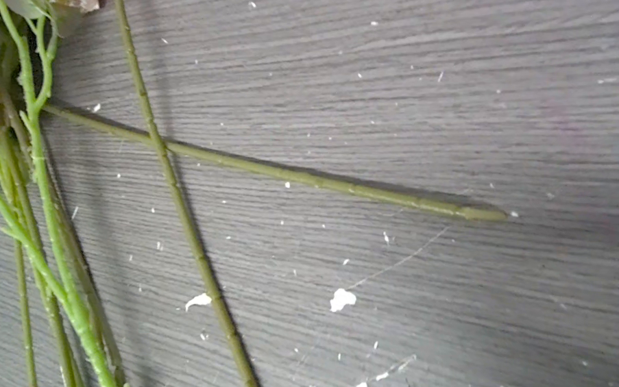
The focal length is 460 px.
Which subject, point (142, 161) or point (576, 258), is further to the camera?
point (142, 161)

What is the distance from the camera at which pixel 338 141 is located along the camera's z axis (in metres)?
0.178

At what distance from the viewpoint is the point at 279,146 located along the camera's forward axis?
0.196 metres

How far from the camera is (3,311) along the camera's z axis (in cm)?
32.0

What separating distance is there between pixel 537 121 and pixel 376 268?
7.1 cm

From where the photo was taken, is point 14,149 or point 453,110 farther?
point 14,149

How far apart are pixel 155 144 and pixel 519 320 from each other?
0.184 m

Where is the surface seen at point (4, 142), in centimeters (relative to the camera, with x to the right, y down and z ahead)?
(-16.9, -2.8, 29.5)

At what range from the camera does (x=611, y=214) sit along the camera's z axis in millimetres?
117

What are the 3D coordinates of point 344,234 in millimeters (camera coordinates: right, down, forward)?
(14, 14, 171)

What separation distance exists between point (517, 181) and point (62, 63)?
0.958 feet

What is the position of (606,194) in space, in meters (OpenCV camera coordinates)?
(0.084, 0.001, 0.118)

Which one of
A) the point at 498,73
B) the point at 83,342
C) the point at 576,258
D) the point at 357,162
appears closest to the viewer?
the point at 576,258

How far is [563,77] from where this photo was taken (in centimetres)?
12.9

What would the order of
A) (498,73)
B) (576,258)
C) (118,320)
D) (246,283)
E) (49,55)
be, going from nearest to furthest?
1. (576,258)
2. (498,73)
3. (246,283)
4. (118,320)
5. (49,55)

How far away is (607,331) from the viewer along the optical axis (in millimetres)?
115

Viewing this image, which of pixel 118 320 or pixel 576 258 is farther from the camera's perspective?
pixel 118 320

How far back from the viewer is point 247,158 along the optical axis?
0.678 feet

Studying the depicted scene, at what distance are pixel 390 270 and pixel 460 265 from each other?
26 mm

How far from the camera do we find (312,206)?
7.18 inches

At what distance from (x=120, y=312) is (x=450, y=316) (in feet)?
0.564

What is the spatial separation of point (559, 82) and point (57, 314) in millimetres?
265

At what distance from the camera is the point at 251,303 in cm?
19.5
